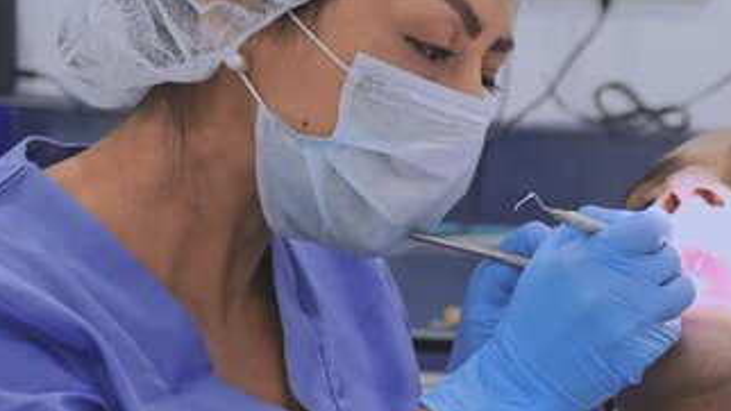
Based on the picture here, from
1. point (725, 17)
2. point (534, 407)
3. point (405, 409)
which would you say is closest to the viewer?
point (534, 407)

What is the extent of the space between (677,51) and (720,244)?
119cm

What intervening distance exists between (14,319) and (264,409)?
255mm

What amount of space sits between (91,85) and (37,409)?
36cm

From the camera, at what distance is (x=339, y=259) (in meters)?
1.73

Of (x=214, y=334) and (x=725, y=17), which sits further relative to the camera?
(x=725, y=17)

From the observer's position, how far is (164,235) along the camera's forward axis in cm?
150

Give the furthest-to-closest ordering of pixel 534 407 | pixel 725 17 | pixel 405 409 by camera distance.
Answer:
1. pixel 725 17
2. pixel 405 409
3. pixel 534 407

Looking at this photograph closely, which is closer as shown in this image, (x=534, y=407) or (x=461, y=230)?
(x=534, y=407)

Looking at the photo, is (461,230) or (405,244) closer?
(405,244)

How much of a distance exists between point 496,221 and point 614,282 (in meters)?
1.36

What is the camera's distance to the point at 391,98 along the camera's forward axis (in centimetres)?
143

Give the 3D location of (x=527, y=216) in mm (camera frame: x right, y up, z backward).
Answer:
(228, -16, -2777)

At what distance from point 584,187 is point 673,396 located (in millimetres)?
1170

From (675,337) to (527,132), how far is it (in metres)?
1.28

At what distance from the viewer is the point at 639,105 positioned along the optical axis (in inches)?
109

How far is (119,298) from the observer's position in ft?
4.78

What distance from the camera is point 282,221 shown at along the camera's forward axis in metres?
1.48

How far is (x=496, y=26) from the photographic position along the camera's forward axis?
1.43 m

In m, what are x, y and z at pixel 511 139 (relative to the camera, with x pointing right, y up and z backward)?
(0.20, 0.09, -2.74)

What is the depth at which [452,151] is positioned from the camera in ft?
4.88

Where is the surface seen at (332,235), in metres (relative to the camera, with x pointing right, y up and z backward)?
(-0.02, -0.02, -1.50)

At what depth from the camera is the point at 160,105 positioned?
1.51 m
